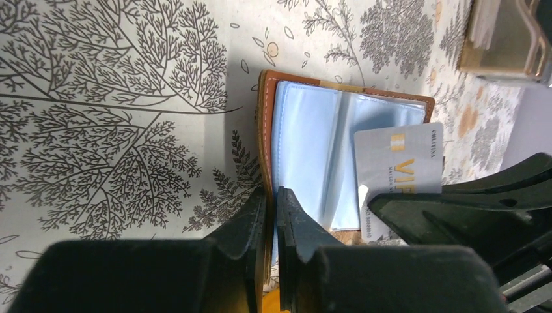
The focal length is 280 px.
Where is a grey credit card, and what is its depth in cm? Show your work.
Location: (397, 151)
Endpoints: (357, 185), (441, 179)
Apparent size = √((441 - 357)² + (185 - 179)²) = 84 px
True size ≈ 5.3 cm
Distance from the camera = focal length · true size / apparent size = 280 · 5.3 / 84 = 17.7 cm
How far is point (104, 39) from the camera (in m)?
0.095
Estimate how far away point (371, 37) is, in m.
0.196
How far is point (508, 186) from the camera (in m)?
0.179
